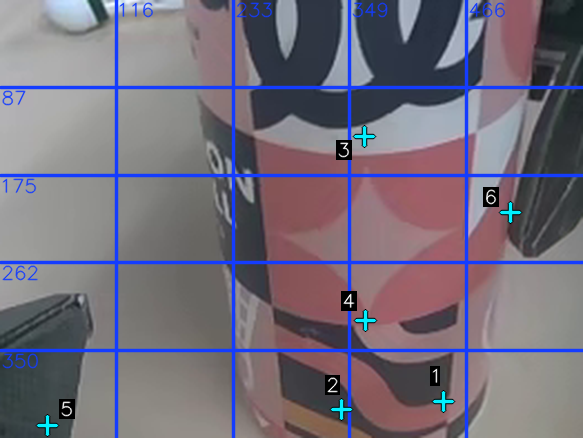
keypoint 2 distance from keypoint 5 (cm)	11.1
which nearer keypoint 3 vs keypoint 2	keypoint 3
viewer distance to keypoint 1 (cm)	19.5
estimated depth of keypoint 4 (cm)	17.2
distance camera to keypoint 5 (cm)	8.7
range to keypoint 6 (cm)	17.9
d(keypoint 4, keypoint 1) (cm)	3.7
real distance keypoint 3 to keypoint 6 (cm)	4.7
